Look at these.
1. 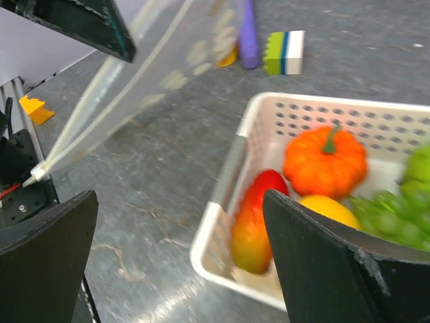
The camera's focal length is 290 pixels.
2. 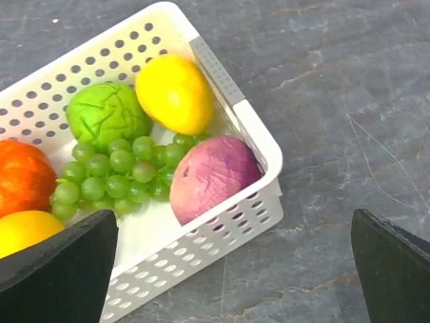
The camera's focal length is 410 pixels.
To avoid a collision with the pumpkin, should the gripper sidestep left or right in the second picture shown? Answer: Right.
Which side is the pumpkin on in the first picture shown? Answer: Right.
